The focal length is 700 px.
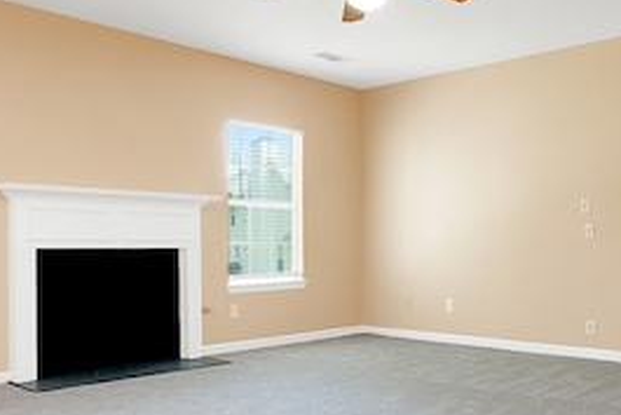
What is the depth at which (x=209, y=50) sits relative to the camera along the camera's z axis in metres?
6.06

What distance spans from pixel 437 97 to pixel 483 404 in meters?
3.60

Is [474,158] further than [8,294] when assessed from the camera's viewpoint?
Yes

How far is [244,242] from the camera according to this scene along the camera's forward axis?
6.45 m

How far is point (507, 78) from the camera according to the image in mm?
6207

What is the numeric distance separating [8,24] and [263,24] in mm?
1721

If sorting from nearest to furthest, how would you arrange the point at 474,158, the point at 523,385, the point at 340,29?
the point at 523,385, the point at 340,29, the point at 474,158

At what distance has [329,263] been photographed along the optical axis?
7.01 m

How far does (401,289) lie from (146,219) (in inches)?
107

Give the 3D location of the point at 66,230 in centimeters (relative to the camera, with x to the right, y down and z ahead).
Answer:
(-171, 18, 510)

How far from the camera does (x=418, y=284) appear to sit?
684 cm

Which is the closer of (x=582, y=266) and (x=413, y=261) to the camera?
(x=582, y=266)

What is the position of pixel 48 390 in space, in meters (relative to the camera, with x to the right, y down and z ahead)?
(-1.65, 1.17, 4.49)

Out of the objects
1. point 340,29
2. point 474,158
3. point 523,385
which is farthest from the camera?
point 474,158

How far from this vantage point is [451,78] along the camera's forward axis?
6652mm

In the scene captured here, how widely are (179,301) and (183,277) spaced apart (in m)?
0.19

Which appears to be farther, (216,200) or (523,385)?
(216,200)

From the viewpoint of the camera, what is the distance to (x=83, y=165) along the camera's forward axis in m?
5.30

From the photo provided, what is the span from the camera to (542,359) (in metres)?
5.44

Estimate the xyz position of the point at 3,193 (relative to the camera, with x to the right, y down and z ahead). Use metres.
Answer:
(-2.04, -0.08, 4.88)

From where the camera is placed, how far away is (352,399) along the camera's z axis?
4.08 meters

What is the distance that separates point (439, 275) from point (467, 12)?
8.64ft

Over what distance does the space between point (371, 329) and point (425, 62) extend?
2755 mm
